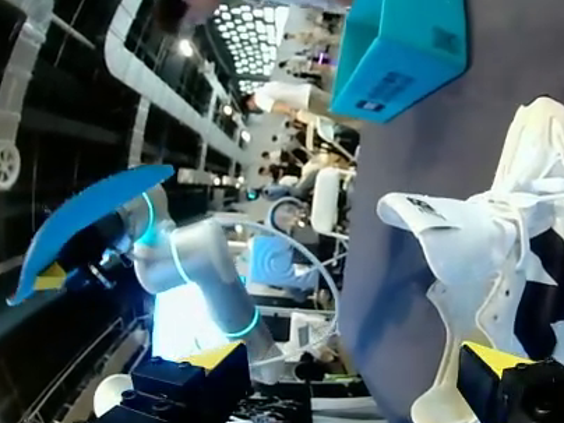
Q: Depth reading at the spot at x=486, y=328?
A. 0.03m
B. 0.13m
C. 0.25m
D. 0.06m
A: B. 0.13m
Q: Which of these two is further from the camera: the shoe at x=524, y=253, the spot at x=186, y=71?
A. the spot at x=186, y=71
B. the shoe at x=524, y=253
A: A. the spot at x=186, y=71
Q: What's the camera's distance to the spot at x=253, y=16?
A. 5.82m
B. 9.09m
A: A. 5.82m
Q: Between the spot at x=247, y=78 and the spot at x=352, y=324, which is at greater depth?
A. the spot at x=247, y=78
B. the spot at x=352, y=324
A: A. the spot at x=247, y=78
Q: Quick check: how far is the shoe at x=524, y=253 from the spot at x=253, y=16?
A. 7.39m
B. 11.27m
C. 17.18m
D. 4.85m
A: A. 7.39m
Q: Which is nearest the camera out of the spot at x=205, y=134 and the spot at x=342, y=136?
A. the spot at x=205, y=134
B. the spot at x=342, y=136
A: B. the spot at x=342, y=136
Q: How far is the spot at x=352, y=324 away from the spot at x=486, y=328?
A. 0.70m
B. 0.30m
C. 0.20m
D. 0.46m
A: A. 0.70m
